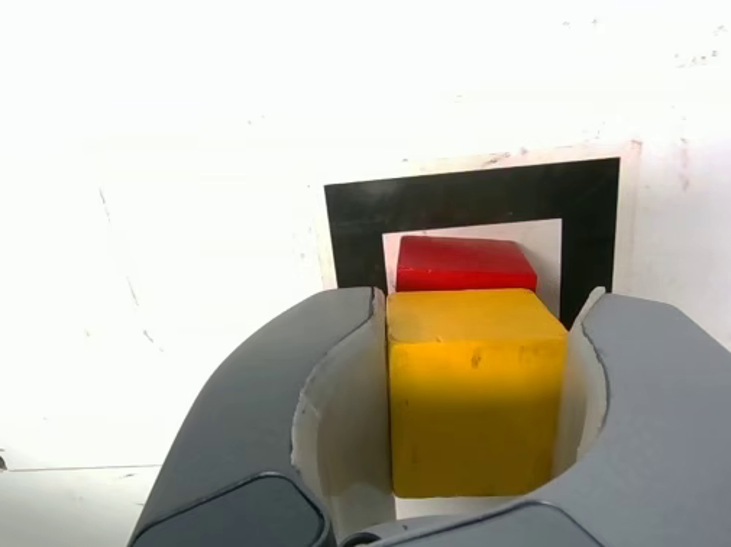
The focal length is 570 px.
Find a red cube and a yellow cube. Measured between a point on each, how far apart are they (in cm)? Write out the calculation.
Red cube: pixel (466, 264), depth ≈ 16.6 cm
Yellow cube: pixel (474, 388), depth ≈ 11.8 cm
Offset in the image plane ≈ 3.3 cm
Depth offset = 16.6 − 11.8 = 4.8 cm
Straight-line distance = √(offset in the image plane² + depth offset²) = √(3.3² + 4.8²) = 5.8 cm
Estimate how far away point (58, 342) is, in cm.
22.3
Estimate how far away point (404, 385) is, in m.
0.12
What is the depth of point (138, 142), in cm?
19.0
